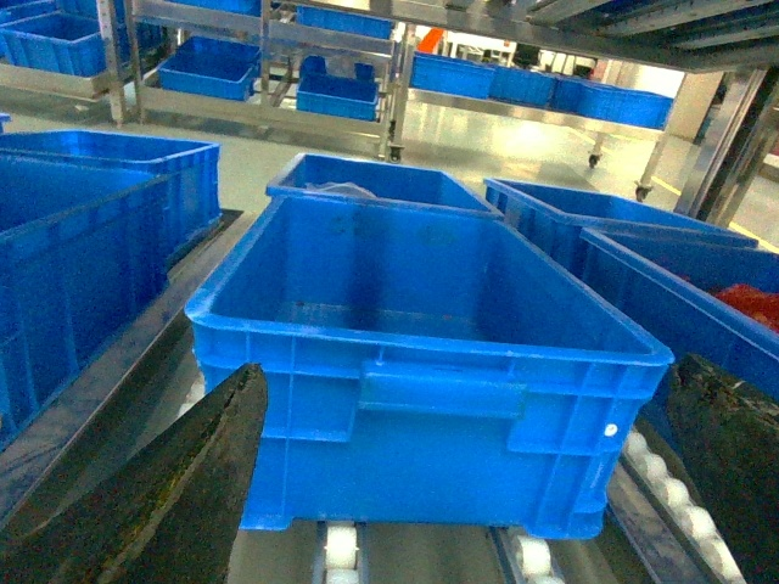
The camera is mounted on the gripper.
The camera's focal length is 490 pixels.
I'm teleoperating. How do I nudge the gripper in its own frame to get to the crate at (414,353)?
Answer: Left 0.2 cm, down 10.2 cm and forward 15.9 cm
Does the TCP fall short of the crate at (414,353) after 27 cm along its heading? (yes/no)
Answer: No
